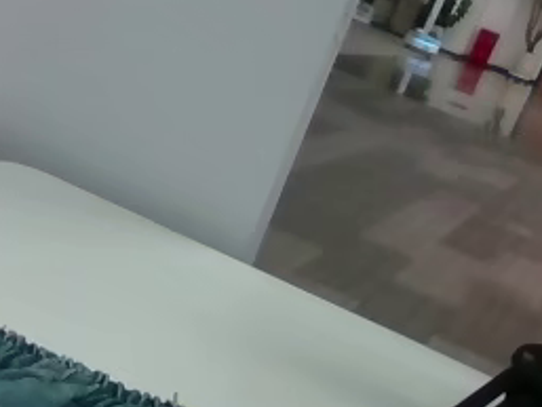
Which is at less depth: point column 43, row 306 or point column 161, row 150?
point column 43, row 306
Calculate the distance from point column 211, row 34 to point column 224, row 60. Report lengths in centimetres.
2.0
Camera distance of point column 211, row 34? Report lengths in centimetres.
94.1
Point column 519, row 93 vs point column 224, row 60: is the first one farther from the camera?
Yes
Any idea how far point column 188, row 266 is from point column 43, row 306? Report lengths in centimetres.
18.4
